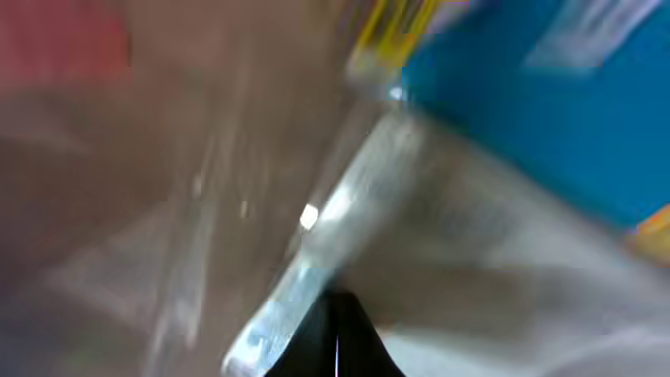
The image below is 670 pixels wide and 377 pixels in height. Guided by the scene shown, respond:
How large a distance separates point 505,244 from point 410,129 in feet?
0.162

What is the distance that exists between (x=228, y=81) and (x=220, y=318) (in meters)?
0.113

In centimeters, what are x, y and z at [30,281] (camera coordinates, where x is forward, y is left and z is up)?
(20.5, 18.3, -5.7)

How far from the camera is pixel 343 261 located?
0.403 ft

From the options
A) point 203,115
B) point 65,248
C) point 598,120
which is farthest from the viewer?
point 65,248

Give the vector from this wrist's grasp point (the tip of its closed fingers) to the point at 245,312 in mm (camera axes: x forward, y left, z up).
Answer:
(62, 40, -23)

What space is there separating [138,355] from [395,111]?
0.671 feet

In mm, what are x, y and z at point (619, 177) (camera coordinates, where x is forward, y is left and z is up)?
(95, -81, 3)

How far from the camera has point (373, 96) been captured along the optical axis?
4.16 inches

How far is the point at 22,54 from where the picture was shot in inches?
5.41

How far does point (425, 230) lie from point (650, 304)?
7.2 cm

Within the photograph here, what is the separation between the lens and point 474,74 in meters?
0.096

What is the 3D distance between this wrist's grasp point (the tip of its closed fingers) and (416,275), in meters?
0.041

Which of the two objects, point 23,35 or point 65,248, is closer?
point 23,35

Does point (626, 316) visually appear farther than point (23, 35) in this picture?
No

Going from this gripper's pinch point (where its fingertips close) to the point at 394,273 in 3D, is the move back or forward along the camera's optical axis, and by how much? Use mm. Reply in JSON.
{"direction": "forward", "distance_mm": 29}

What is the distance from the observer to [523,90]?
94 mm

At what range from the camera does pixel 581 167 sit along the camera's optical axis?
9.7cm

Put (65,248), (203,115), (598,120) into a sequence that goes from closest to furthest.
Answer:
(598,120) < (203,115) < (65,248)

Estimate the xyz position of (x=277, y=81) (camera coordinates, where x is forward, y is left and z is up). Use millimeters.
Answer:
(112, 18, 35)

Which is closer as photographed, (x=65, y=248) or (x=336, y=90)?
(x=336, y=90)

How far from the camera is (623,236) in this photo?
3.95 inches

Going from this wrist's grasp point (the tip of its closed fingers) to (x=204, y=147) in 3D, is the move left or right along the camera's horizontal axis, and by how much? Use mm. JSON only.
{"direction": "left", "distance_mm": 49}

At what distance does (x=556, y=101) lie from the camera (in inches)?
3.66

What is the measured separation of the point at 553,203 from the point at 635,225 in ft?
0.076

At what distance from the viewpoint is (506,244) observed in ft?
0.364

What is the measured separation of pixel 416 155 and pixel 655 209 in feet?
0.224
